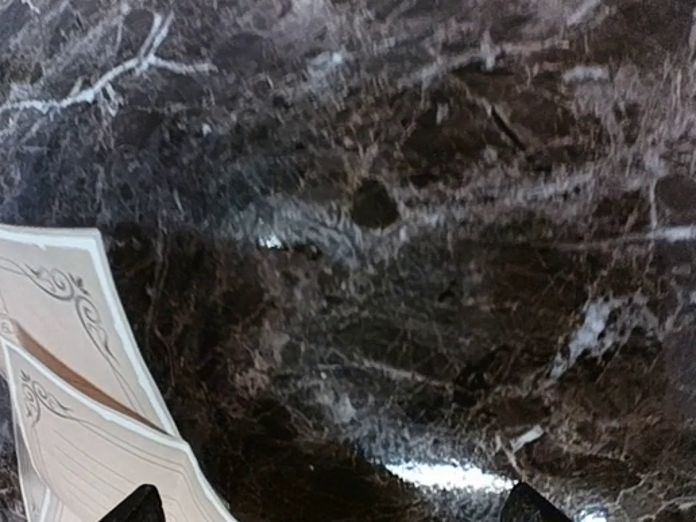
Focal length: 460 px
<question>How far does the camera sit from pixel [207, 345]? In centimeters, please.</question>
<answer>17.4 cm</answer>
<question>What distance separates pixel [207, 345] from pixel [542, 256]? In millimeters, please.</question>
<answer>126 mm</answer>
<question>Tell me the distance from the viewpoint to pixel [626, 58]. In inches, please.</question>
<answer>4.6 in</answer>
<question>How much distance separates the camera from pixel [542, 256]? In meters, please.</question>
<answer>0.128 m</answer>
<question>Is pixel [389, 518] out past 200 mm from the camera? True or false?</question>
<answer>false</answer>
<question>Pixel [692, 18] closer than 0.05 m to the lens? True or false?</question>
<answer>false</answer>
